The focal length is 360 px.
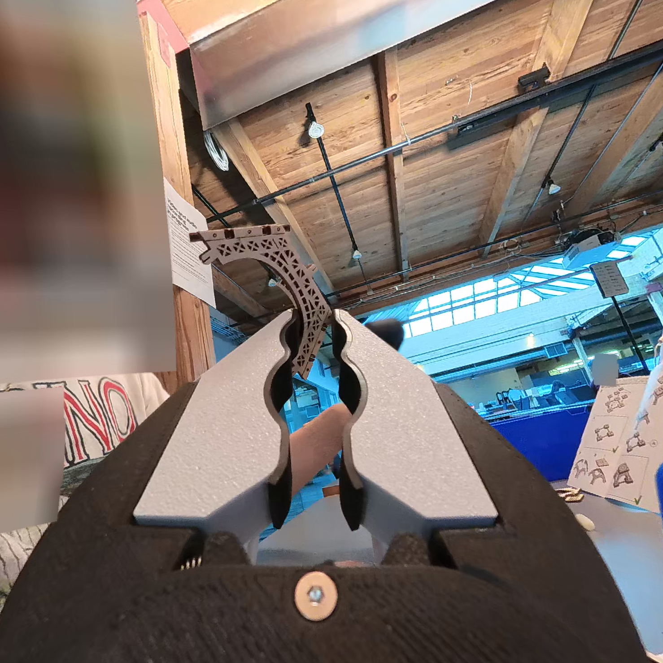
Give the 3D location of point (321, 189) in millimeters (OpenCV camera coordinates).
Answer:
(-119, -1502, 3887)

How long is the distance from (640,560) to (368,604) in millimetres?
335

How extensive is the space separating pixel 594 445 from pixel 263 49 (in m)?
2.030

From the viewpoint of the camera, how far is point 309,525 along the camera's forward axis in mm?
643

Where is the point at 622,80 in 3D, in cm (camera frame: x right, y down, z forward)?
(263.1, -228.8, 350.4)

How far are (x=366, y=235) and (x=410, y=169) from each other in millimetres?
1157

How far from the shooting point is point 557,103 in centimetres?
355.1

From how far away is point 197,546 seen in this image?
0.060m

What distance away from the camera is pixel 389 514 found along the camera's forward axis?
6.7 cm

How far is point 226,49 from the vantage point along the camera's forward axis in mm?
1763

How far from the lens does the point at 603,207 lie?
4.977m

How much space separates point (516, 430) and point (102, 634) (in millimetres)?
667

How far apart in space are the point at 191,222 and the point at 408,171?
3144 millimetres

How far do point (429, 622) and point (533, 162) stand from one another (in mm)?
5226

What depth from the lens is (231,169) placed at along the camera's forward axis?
3280mm

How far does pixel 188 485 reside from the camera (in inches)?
2.61

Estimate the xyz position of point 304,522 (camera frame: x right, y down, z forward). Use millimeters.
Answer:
(-55, 367, 680)

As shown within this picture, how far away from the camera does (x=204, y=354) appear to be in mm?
1228
